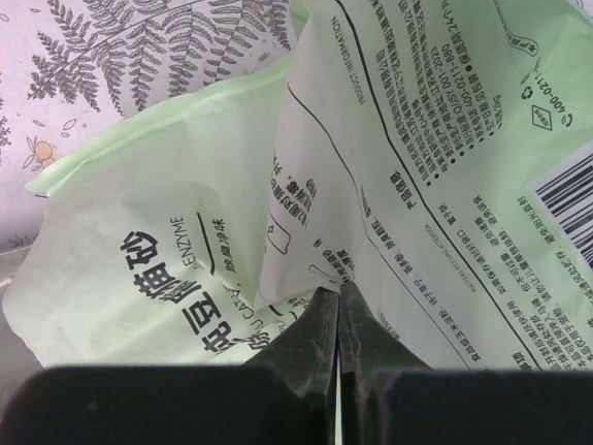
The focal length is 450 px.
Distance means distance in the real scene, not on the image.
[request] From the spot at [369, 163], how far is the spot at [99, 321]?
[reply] 11.0 cm
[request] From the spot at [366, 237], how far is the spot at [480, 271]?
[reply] 4.9 cm
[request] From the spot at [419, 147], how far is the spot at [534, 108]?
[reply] 4.8 cm
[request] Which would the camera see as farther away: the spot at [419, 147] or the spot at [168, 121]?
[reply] The spot at [168, 121]
